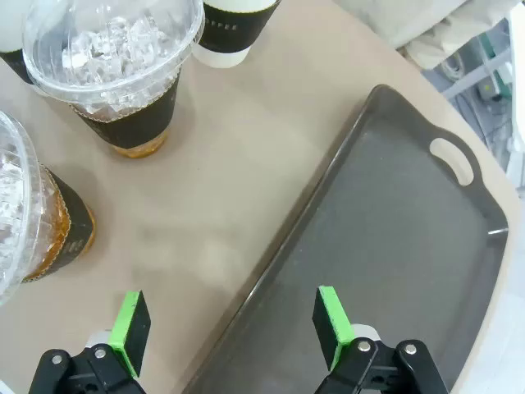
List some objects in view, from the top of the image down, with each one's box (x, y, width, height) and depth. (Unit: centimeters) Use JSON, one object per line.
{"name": "white paper coffee cup", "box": [193, 0, 87, 68], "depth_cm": 20.8}
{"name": "gray plastic tray", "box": [185, 86, 322, 308], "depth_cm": 29.5}
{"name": "clear plastic iced coffee cup", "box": [0, 112, 95, 193], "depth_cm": 11.0}

